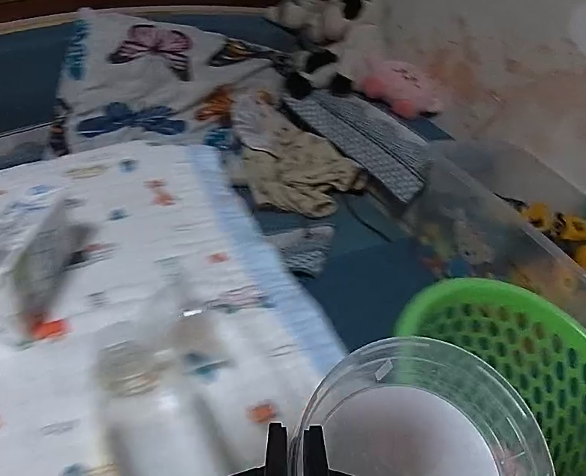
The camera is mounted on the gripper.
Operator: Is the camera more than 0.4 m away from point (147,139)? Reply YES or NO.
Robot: YES
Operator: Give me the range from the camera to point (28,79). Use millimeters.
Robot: ~977 mm
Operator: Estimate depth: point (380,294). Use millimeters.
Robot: ~843 mm
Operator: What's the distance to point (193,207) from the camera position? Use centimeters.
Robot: ~43.8 cm
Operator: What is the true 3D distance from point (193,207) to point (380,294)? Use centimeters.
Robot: ~49.8 cm
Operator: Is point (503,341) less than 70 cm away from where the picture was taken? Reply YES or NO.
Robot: YES
